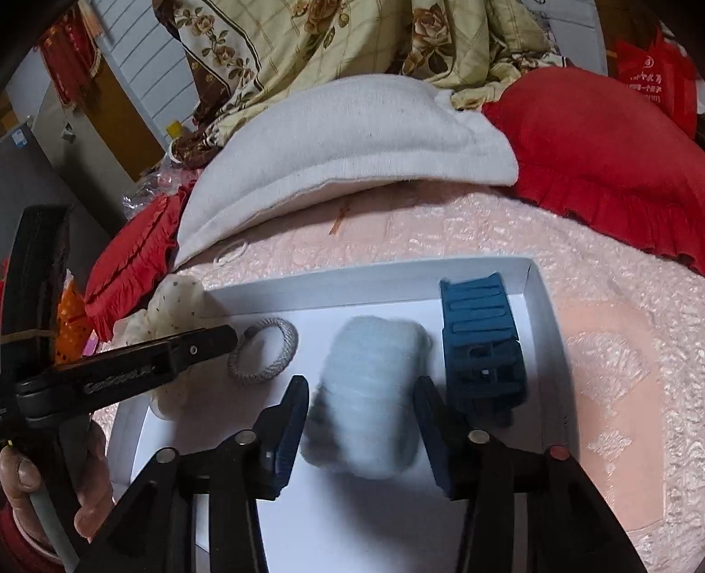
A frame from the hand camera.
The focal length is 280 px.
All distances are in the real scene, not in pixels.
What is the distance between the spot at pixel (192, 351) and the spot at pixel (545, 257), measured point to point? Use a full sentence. The segment joining the spot at pixel (192, 351) and the spot at pixel (545, 257) has a length of 232 millimetres.
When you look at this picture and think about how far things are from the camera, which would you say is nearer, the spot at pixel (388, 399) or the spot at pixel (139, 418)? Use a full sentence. Of the spot at pixel (388, 399) and the spot at pixel (139, 418), nearest the camera position is the spot at pixel (388, 399).
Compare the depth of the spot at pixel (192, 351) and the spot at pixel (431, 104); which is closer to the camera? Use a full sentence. Of the spot at pixel (192, 351) and the spot at pixel (431, 104), the camera is closer to the spot at pixel (192, 351).
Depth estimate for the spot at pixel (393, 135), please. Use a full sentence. Looking through the camera, the spot at pixel (393, 135) is about 204 millimetres away.
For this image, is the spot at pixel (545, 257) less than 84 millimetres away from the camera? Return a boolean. False
